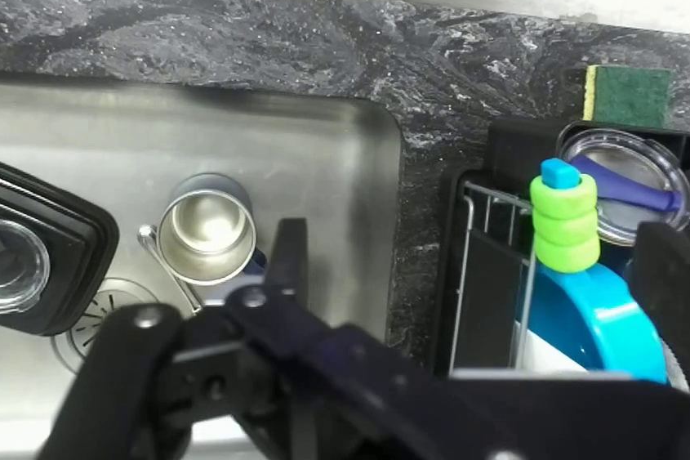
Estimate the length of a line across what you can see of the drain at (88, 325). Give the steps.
Actual size ≈ 11.0 cm
Opposite edges: (56, 354), (137, 284)
Apparent size = sqrt((137 - 56)^2 + (354 - 284)^2) = 107 px
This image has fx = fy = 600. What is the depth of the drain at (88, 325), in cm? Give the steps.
Distance from the camera = focal length * actual size / apparent size = 600 * 11.0 / 107 = 61.7 cm
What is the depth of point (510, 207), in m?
0.42
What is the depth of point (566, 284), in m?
0.36
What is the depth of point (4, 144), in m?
0.59
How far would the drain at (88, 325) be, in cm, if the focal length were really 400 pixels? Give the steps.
Distance from the camera = focal length * actual size / apparent size = 400 * 11.0 / 107 = 41.1 cm
